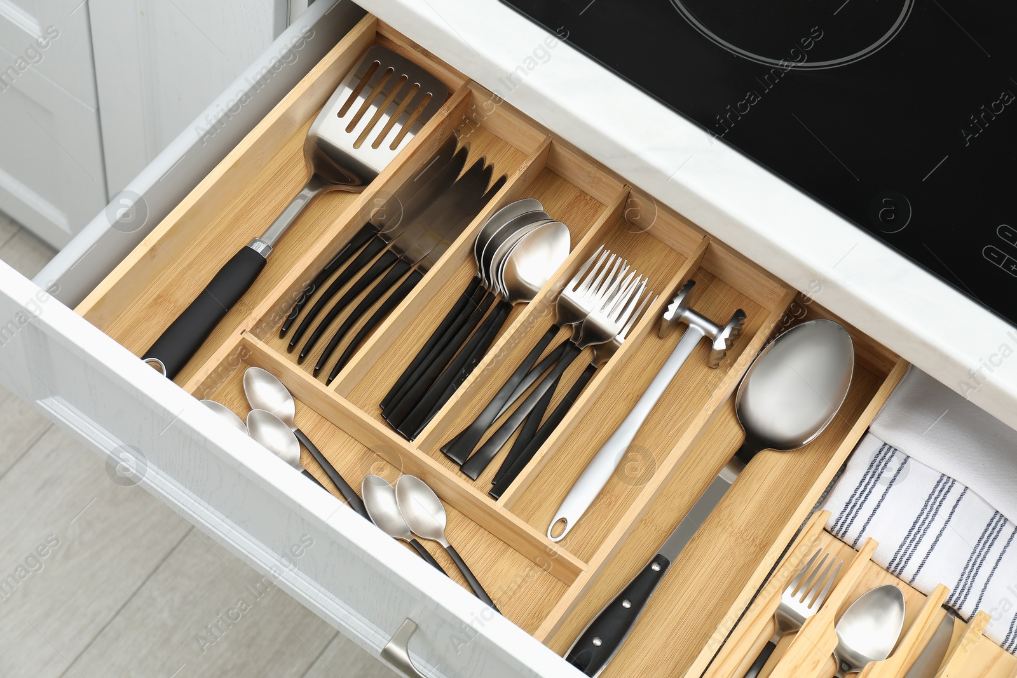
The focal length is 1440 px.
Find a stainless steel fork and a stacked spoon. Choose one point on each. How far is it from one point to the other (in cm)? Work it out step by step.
Stainless steel fork: at (525, 374), depth ~ 108.6 cm
Stacked spoon: at (459, 335), depth ~ 109.1 cm
Difference across the image ~ 5.8 cm
Depth difference = 109.1 - 108.6 = 0.5 cm
Total distance = sqrt(difference across the image**2 + depth difference**2) = sqrt(5.8**2 + 0.5**2) = 5.8 cm
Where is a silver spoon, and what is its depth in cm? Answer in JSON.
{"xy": [513, 288], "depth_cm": 110.8}
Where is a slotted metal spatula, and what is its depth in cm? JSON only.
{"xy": [334, 167], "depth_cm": 110.9}
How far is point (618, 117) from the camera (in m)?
0.982
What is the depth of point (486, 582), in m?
1.037
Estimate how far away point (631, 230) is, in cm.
114.5
